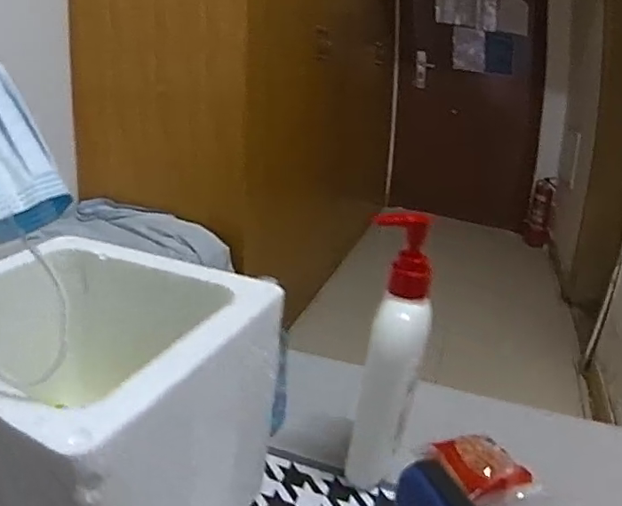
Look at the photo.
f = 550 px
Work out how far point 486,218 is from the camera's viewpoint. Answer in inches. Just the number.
148.1
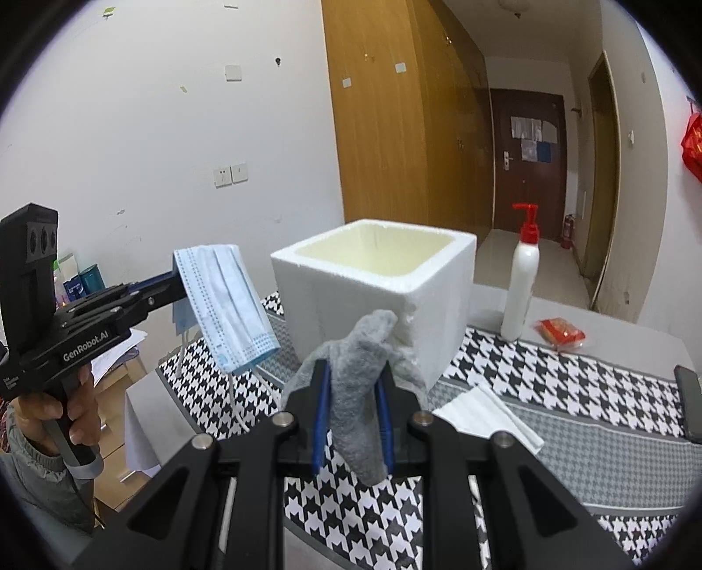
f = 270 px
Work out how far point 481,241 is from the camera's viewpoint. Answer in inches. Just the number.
110.0
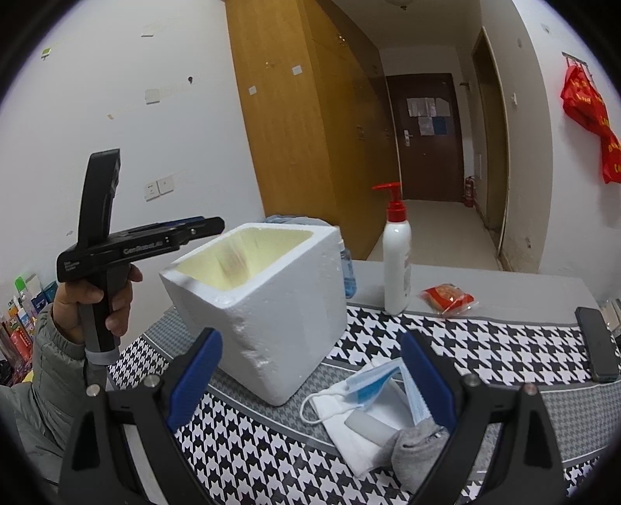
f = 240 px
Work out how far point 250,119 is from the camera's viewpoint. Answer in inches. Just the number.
54.1
